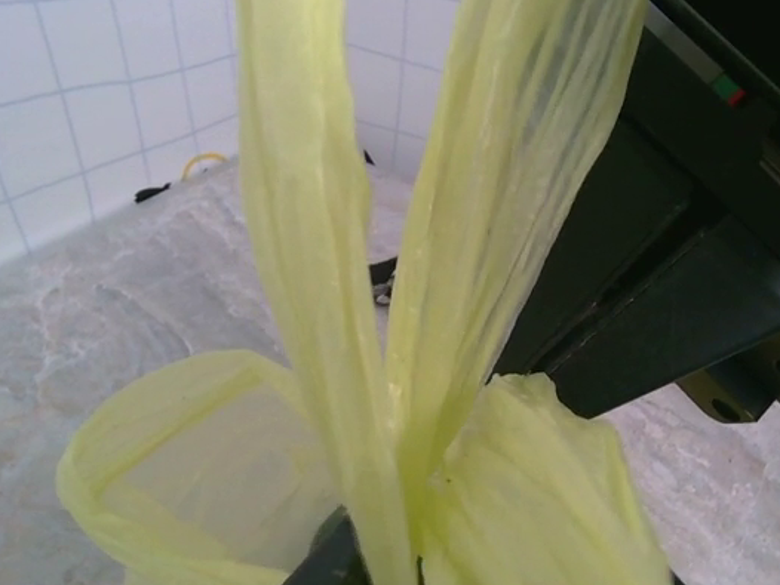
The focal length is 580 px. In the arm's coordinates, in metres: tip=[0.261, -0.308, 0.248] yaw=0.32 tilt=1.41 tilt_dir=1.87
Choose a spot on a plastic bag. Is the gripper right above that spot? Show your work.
Plastic bag: at (195, 477)
Going straight down, the gripper lands at: (479, 510)
Error right in the picture ≈ -0.143 m
Error up in the picture ≈ 0.160 m
Picture right, in the arm's axes = (cos(yaw), sin(yaw)) = (cos(0.32), sin(0.32)) = (0.949, 0.315)
Picture up, in the arm's axes = (-sin(yaw), cos(yaw)) = (-0.315, 0.949)
Move = error right · picture right + error up · picture up = -0.143 · (0.949, 0.315) + 0.160 · (-0.315, 0.949) = (-0.186, 0.107) m
Target = tip + move = (0.261, -0.308) + (-0.186, 0.107) = (0.075, -0.201) m
Length of the move = √((-0.186)² + 0.107²) = 0.215 m
Lined up (within 0.02 m)? 0.215 ≥ 0.02, so no
